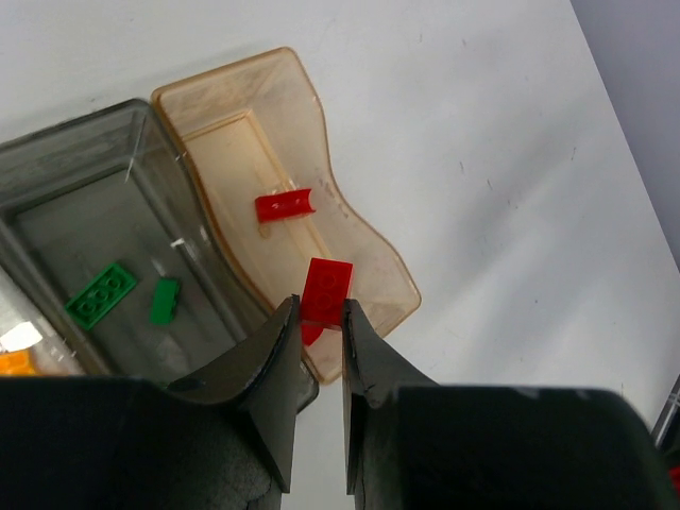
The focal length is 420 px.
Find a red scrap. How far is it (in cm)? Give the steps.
Location: (291, 204)
Edge pixels: (256, 210), (308, 201)
Span in pixels = √((308 - 256)² + (210 - 201)²) = 53 px
Actual span ≈ 3.3 cm
Distance = focal length × actual span / span in pixels = 420 × 3.3 / 53 = 26.2 cm
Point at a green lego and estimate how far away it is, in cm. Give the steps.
Location: (114, 282)
Edge pixels: (75, 319), (126, 271)
Span in pixels = √((126 - 75)² + (319 - 271)²) = 70 px
Actual span ≈ 3.3 cm
Distance = focal length × actual span / span in pixels = 420 × 3.3 / 70 = 19.8 cm
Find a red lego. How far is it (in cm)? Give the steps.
Location: (329, 276)
Edge pixels: (304, 288), (345, 297)
Span in pixels = √((345 - 304)² + (297 - 288)²) = 42 px
Actual span ≈ 1.6 cm
Distance = focal length × actual span / span in pixels = 420 × 1.6 / 42 = 16.0 cm
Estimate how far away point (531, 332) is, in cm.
39.3
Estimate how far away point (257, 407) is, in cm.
6.6
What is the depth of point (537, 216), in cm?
41.2
